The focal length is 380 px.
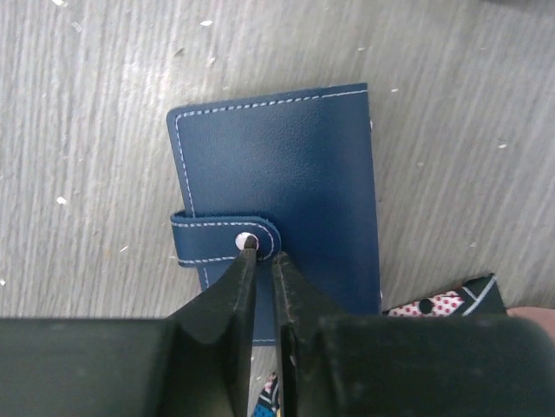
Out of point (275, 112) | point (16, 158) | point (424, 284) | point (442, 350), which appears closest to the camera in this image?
point (442, 350)

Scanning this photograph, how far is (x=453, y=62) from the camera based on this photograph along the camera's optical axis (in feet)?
0.494

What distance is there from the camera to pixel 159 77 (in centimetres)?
14.7

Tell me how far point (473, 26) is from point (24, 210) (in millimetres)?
199

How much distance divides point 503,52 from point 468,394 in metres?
0.161

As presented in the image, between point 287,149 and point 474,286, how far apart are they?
104 mm

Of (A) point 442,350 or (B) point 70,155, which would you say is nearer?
(A) point 442,350

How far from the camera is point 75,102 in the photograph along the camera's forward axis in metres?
0.148

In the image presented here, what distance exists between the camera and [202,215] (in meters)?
0.146

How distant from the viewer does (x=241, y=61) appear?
147 mm

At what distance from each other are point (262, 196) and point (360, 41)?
0.072 meters

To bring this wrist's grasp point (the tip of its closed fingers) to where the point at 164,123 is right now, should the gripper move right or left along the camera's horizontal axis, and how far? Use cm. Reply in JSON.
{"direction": "left", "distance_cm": 4.0}

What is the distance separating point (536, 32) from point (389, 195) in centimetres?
8.4

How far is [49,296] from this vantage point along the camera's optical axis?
168 mm

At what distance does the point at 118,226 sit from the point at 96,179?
0.022 m

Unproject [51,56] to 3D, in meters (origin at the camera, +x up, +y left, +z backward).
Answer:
(0.059, 0.088, -0.144)

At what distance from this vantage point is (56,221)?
0.523 ft

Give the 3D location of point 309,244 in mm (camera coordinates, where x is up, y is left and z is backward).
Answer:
(-14, -12, -145)

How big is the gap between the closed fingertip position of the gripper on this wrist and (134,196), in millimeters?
61

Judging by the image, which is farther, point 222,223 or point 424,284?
point 424,284

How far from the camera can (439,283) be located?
174 millimetres

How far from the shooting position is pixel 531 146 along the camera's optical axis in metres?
0.160

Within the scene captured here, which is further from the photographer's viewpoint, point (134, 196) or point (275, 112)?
point (134, 196)

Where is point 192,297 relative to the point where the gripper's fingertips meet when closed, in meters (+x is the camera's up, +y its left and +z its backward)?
(-0.021, 0.033, -0.022)

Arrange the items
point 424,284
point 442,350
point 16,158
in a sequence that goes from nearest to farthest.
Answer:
point 442,350 → point 16,158 → point 424,284

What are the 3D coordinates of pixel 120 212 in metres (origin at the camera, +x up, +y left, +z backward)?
(-0.002, 0.068, -0.160)

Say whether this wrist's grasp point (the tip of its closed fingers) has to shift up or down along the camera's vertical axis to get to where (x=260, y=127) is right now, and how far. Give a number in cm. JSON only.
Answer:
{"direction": "up", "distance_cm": 4.9}
